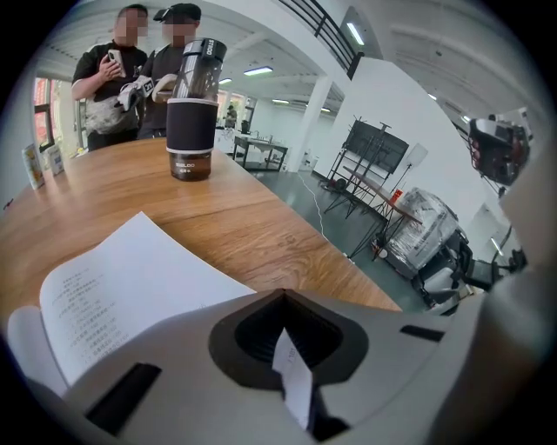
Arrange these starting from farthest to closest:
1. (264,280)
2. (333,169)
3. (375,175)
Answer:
(333,169) > (375,175) > (264,280)

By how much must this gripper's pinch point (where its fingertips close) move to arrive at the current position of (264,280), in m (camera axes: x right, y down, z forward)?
(-0.026, 0.004, 0.017)

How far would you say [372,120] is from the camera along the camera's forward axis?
208.7 cm

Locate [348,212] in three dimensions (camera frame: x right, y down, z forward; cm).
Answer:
(121.6, -20.9, 225.3)

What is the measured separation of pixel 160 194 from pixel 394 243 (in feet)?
6.92

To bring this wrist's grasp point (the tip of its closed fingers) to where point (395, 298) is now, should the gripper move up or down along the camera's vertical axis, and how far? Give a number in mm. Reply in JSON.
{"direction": "down", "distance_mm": 764}

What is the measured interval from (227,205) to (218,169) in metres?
0.16

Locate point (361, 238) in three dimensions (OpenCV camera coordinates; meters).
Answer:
(1.144, 0.213, 1.720)

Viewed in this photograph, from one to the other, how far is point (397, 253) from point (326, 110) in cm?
529.3

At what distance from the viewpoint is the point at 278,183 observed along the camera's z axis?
7.533ft

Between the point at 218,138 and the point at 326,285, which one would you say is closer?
the point at 326,285

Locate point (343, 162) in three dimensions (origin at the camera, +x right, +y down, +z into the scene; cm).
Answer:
(140.4, -140.3, 270.0)

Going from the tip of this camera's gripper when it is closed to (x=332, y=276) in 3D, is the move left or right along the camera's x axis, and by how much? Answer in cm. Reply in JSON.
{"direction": "right", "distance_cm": 5.6}

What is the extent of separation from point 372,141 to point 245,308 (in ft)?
10.76

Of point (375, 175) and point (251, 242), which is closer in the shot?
point (251, 242)

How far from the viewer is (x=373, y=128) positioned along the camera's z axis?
2.02 m

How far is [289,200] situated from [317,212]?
1.475 feet

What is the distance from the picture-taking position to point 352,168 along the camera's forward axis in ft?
8.47

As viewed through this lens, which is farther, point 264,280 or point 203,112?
point 203,112

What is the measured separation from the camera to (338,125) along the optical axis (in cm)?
262.1

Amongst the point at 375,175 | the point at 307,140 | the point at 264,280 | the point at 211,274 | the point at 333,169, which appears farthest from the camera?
the point at 333,169

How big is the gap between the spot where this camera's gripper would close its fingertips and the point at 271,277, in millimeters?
29

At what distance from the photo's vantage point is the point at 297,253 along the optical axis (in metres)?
0.17

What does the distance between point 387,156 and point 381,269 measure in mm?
2195

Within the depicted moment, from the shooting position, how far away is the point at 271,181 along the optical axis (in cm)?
231.5

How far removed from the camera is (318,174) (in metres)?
3.39

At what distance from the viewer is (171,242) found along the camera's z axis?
0.11 meters
